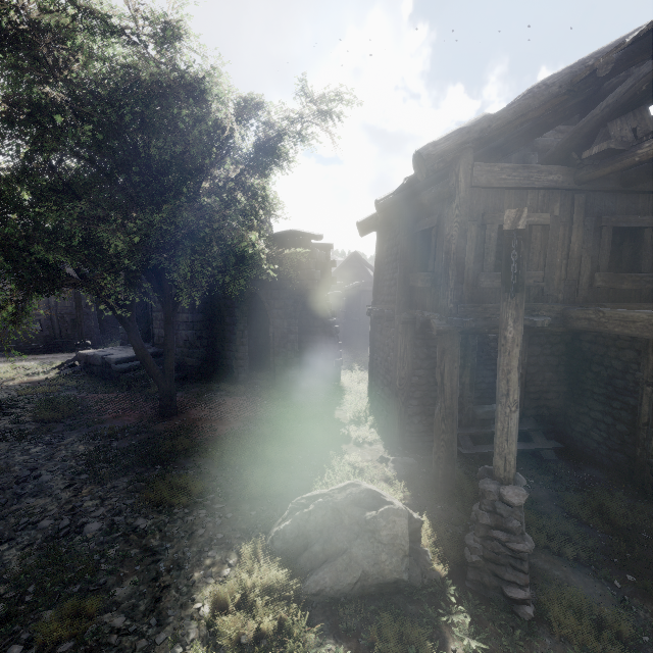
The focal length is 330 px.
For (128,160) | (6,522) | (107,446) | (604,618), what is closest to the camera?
(604,618)

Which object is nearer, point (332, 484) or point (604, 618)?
point (604, 618)

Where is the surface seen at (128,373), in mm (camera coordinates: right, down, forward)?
(-8600, 2056, 14148)

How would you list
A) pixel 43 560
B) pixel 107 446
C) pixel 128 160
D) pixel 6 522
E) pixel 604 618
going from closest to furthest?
pixel 604 618 < pixel 43 560 < pixel 6 522 < pixel 128 160 < pixel 107 446

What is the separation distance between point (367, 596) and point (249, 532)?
85.4 inches

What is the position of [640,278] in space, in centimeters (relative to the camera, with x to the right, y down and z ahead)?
(639, -99, 665)

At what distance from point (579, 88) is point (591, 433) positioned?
7924 millimetres

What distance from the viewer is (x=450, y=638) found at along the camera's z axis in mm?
4020

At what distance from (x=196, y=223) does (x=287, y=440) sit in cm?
583

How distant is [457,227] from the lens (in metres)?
6.28

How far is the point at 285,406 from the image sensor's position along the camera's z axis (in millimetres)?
12102

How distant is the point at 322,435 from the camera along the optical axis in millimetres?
8977

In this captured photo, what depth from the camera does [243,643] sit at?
3.69 metres

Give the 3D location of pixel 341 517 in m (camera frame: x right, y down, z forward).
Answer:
(0.22, 2.82, 4.81)

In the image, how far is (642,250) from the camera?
21.9 ft

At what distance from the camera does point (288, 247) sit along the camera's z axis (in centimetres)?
1335

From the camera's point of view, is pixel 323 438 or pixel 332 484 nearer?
pixel 332 484

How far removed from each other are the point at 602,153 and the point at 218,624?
8.77 meters

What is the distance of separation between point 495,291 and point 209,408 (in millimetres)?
9599

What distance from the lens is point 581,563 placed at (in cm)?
525

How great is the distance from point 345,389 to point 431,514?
385 inches

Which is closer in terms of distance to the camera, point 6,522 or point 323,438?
point 6,522

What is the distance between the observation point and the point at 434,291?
7137mm
